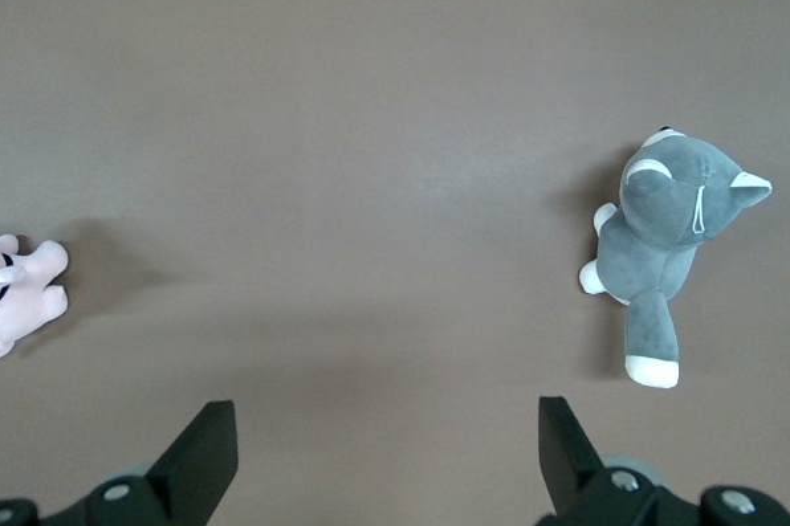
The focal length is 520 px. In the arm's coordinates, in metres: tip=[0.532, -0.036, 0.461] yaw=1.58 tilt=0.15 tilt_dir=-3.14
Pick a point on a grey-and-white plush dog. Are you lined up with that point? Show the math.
Grey-and-white plush dog: pixel (663, 240)
Where the gripper would land: (410, 280)
Offset right in the picture ≈ 0.260 m
Offset up in the picture ≈ 0.046 m
Picture right, in the arm's axes = (cos(yaw), sin(yaw)) = (cos(1.58), sin(1.58)) = (-0.009, 1.000)
Picture up, in the arm's axes = (-sin(yaw), cos(yaw)) = (-1.000, -0.009)
Move = offset right * picture right + offset up * picture up = 0.260 * (-0.009, 1.000) + 0.046 * (-1.000, -0.009) = (-0.048, 0.260) m
Goal = tip + move = (0.532, -0.036) + (-0.048, 0.260) = (0.484, 0.224) m
Length of the move = sqrt((-0.048)^2 + 0.260^2) = 0.264 m
Lined up (within 0.02 m)? 0.264 >= 0.02, so no
